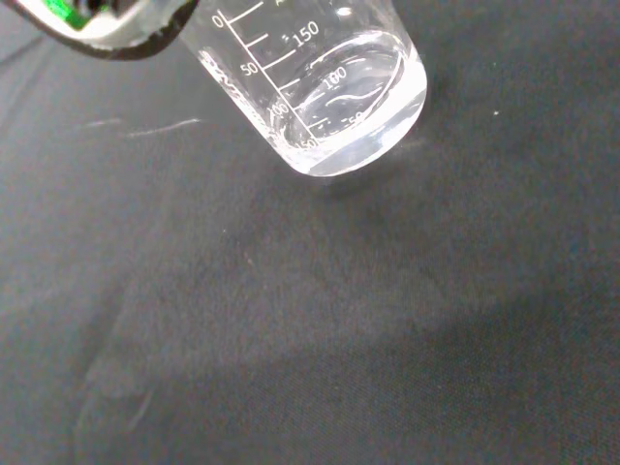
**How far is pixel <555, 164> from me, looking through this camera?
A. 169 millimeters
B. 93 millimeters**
A

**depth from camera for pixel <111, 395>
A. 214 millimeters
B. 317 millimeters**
A

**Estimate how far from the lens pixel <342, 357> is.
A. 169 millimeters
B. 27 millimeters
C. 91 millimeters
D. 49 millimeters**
A

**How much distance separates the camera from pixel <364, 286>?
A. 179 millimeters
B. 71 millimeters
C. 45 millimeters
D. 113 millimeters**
A

